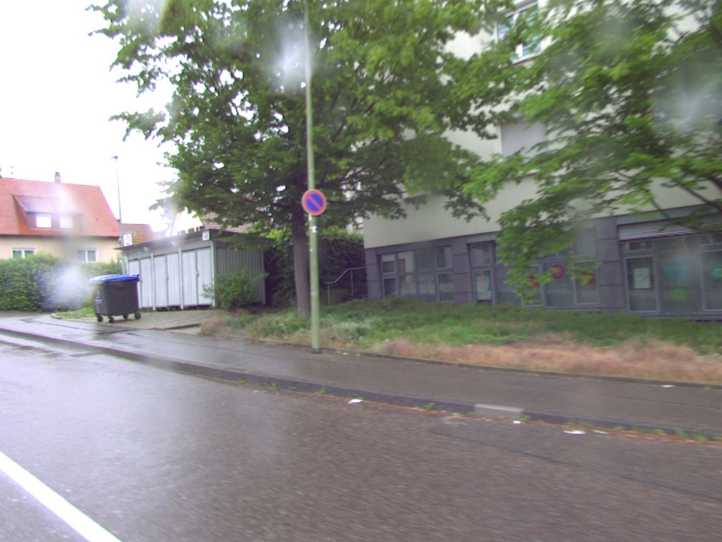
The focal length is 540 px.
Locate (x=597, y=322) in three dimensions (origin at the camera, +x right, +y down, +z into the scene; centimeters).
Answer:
(448, 96, 997)

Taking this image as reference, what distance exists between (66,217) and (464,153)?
149ft

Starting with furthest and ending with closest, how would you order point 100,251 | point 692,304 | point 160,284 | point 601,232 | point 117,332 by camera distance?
point 100,251 > point 160,284 > point 117,332 > point 601,232 > point 692,304

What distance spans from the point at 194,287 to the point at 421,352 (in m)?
10.1

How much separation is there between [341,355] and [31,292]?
21396 millimetres

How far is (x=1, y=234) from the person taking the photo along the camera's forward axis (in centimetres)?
4226

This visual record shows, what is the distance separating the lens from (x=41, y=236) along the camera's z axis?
44054mm

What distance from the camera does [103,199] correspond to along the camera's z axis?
51.4m

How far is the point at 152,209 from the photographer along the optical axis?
13729mm

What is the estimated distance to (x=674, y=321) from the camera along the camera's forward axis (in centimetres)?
1014

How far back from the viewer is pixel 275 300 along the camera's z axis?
1713 centimetres

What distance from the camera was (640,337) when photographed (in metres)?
8.19

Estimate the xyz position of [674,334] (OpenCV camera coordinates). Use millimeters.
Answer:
(5065, 996, 8425)

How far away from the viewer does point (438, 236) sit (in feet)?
47.9

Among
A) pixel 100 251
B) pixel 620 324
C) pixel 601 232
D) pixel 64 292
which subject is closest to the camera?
pixel 620 324

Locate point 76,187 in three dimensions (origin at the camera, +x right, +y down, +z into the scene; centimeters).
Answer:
(-2611, -747, 5058)

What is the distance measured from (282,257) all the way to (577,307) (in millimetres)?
8864

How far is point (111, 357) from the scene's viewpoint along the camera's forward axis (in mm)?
10381

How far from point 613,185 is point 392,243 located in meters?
9.05

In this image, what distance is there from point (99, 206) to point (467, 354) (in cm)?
4997

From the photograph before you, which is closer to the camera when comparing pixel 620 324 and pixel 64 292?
pixel 620 324

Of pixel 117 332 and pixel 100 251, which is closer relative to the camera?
pixel 117 332

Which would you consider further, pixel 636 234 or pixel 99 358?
pixel 636 234
